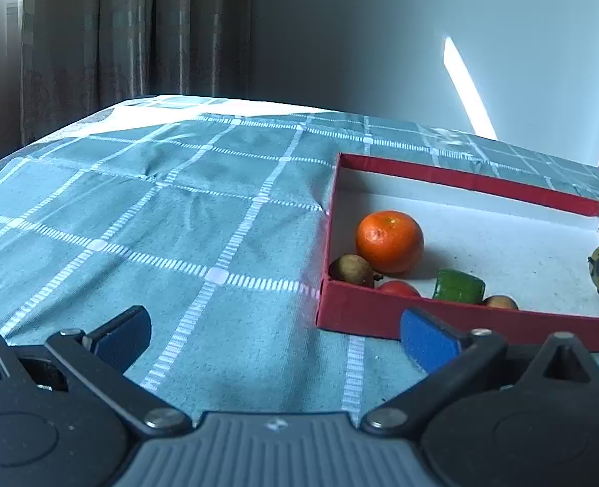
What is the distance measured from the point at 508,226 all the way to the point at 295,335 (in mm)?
242

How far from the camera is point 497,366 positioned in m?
0.085

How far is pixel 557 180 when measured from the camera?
0.463 metres

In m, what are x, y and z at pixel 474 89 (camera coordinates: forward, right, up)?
(0.984, 0.533, 0.448)

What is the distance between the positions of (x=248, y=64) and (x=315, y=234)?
1.146 metres

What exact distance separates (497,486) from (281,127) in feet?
1.612

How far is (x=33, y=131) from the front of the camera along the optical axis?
24.51 inches

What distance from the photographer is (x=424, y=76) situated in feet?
3.389

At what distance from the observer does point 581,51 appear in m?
0.761

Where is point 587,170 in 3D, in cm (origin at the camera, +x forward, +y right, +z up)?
(55.6, 54.8, 12.5)

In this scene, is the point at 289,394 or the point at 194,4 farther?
the point at 194,4

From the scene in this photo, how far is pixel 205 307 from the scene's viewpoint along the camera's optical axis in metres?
0.204

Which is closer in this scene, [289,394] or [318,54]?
[289,394]

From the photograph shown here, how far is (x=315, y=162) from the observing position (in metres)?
0.398

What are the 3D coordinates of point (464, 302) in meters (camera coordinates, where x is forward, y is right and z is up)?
(0.188, 0.088, -0.033)

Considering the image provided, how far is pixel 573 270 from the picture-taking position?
0.268 m

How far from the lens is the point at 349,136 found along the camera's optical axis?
1.579ft

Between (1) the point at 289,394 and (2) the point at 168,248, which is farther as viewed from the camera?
(2) the point at 168,248

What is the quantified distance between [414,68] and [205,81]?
2.185ft

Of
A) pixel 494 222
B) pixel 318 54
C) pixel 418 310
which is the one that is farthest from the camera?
pixel 318 54

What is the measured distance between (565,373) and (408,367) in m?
0.108

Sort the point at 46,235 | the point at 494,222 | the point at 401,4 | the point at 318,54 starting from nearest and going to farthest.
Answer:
1. the point at 46,235
2. the point at 494,222
3. the point at 401,4
4. the point at 318,54

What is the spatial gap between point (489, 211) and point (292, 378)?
0.873ft
